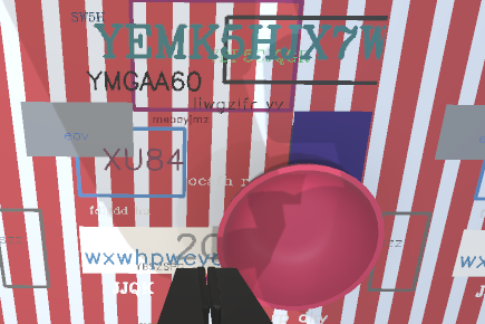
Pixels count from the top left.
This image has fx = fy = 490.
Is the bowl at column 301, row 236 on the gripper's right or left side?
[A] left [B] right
B
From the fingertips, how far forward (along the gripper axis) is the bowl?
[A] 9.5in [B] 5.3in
B
